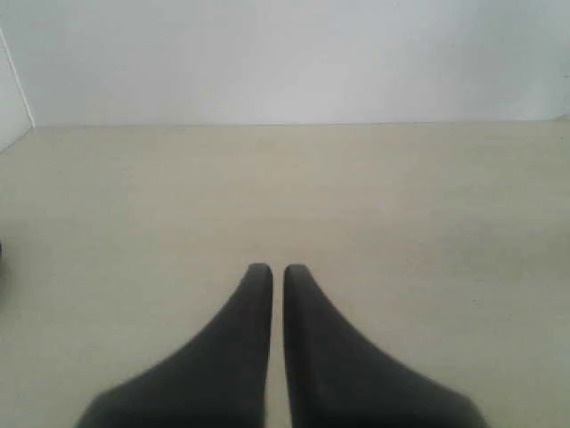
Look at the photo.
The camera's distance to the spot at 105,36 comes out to 59.9 centimetres.
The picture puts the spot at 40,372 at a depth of 30.8 centimetres.
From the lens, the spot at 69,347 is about 32.6 centimetres away.
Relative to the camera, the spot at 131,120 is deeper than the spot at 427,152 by 9.6 centimetres.
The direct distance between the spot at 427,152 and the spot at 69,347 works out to 45.7 centimetres.
